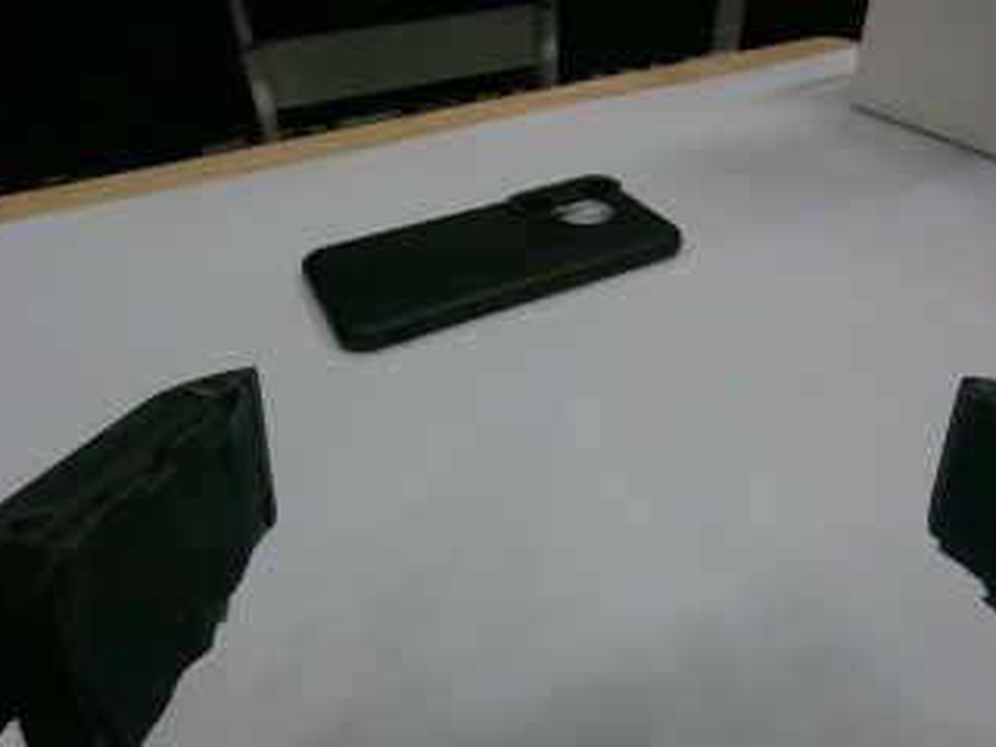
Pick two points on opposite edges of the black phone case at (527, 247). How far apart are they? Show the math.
Physical span ≈ 16.2 cm
Opposite edges: (320, 307), (652, 212)
Span in the image = √((652 - 320)² + (307 - 212)²) = 345 px
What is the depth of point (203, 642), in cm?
7.3
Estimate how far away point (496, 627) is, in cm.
17.6
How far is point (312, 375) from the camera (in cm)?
25.4
